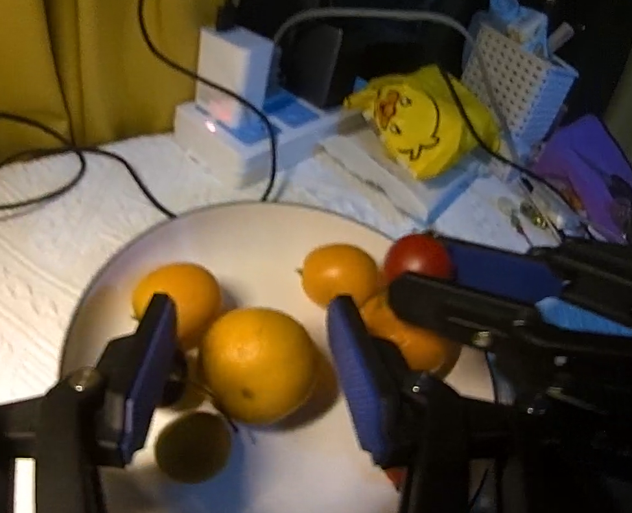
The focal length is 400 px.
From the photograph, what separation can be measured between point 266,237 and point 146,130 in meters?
0.134

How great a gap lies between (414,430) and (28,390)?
14.6 cm

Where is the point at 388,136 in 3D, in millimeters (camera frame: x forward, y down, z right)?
(264, -82, 52)

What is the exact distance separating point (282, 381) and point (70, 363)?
0.244 ft

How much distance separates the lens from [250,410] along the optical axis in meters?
0.124

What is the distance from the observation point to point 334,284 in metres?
0.178

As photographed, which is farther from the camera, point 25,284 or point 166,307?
point 25,284

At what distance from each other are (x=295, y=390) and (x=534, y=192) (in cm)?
30.3

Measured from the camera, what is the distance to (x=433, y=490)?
0.189 feet

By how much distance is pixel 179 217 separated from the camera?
171 mm

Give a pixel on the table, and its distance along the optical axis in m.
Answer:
(24, 255), 0.163 m

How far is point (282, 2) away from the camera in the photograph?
11.39 inches

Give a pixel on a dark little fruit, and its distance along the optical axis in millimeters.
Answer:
(193, 445), 115 millimeters

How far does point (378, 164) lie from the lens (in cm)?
27.0

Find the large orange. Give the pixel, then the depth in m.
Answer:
(258, 364), 0.121 m

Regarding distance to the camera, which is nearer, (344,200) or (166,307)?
(166,307)

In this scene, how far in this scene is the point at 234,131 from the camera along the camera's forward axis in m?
0.237

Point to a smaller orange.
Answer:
(181, 299)

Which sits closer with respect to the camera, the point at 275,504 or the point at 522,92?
the point at 275,504

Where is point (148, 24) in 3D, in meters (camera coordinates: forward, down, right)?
(0.185, -0.134, -0.094)

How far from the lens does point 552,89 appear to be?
32.7 centimetres
